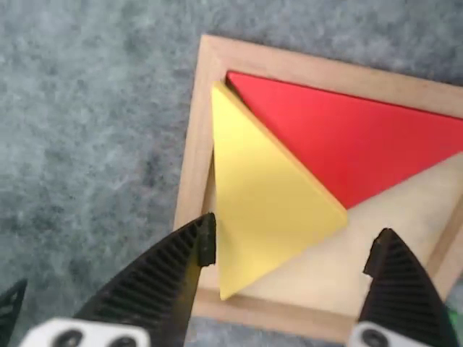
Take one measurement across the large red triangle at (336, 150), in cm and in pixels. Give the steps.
True span ~ 3.8 cm
Opposite edges: (328, 190), (348, 96)
Apparent span = sqrt((348 - 328)**2 + (190 - 96)**2) = 96 px
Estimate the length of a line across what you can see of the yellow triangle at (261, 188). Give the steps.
True span ~ 4.2 cm
Opposite edges: (216, 191), (322, 186)
Apparent span = sqrt((322 - 216)**2 + (191 - 186)**2) = 106 px
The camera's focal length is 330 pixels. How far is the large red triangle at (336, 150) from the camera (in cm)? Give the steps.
Depth = focal length * true span / apparent span = 330 * 3.8 / 96 = 13.1 cm
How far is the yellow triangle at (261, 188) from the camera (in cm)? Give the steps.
Depth = focal length * true span / apparent span = 330 * 4.2 / 106 = 13.1 cm
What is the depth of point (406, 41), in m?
0.115
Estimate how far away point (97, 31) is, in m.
0.117
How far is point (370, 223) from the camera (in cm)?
14.5
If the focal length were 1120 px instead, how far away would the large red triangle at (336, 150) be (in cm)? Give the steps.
Depth = focal length * true span / apparent span = 1120 * 3.8 / 96 = 44.3 cm
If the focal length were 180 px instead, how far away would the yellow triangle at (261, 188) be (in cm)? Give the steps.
Depth = focal length * true span / apparent span = 180 * 4.2 / 106 = 7.1 cm
